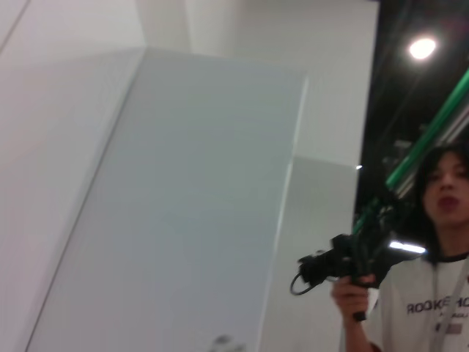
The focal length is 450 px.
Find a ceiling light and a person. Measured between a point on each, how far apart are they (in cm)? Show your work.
Ceiling light: at (421, 48), depth ≈ 336.2 cm
Person: at (432, 243), depth ≈ 117.3 cm
Difference in the image plane ≈ 145.4 cm
Depth difference = 336.2 − 117.3 = 218.9 cm
Distance = √(difference in the image plane² + depth difference²) = √(145.4² + 218.9²) = 262.8 cm
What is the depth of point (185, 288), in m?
0.841
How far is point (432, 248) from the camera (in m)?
1.159
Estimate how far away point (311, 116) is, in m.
2.158
